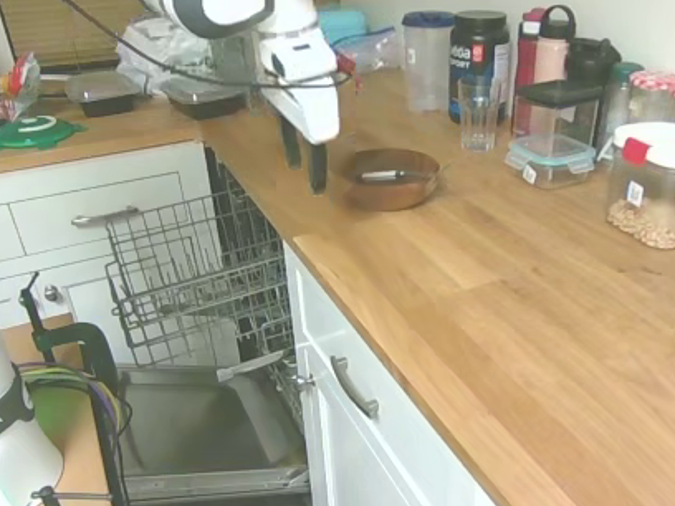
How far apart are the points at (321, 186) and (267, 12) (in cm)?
24.3
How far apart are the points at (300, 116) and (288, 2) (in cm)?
13.1
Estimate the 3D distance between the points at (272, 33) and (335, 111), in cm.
11.3
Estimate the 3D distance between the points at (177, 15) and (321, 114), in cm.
18.5
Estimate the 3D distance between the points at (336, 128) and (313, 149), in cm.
6.1
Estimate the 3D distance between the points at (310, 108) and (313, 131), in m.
0.028
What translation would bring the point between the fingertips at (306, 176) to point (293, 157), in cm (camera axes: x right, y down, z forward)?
-2.2, -2.9, 2.1
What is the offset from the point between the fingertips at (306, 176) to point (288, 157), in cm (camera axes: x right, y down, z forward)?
-2.9, -2.8, 1.7
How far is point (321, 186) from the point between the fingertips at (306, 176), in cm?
4.9
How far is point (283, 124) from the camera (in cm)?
89.5
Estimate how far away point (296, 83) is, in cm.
74.4
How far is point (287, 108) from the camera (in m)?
0.823
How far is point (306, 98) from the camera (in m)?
0.745
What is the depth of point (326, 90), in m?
0.753
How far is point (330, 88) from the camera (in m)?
0.755
